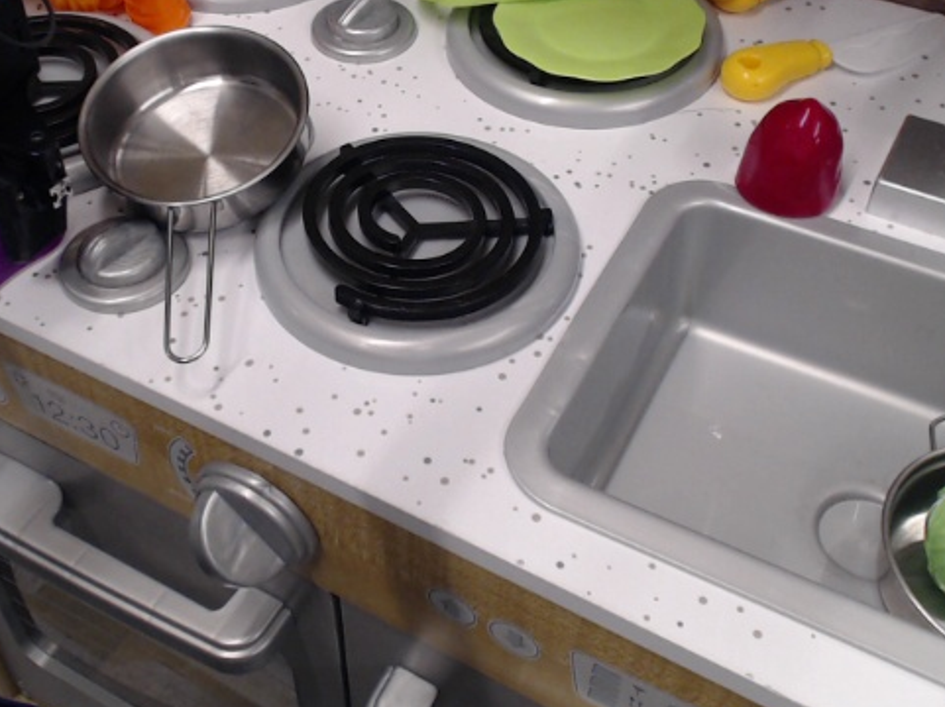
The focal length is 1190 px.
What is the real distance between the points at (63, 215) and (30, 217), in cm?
2.5
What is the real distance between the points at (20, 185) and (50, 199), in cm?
1.2
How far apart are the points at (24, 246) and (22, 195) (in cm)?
2.8
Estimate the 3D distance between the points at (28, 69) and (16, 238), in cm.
6.6
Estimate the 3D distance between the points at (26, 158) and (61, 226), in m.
0.049
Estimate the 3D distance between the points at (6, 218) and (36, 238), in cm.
2.4
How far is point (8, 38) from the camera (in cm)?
44.6
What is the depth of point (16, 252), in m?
0.474
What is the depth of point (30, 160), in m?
0.444
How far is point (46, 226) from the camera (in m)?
0.482
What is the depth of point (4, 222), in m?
0.460
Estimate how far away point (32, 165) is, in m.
0.446
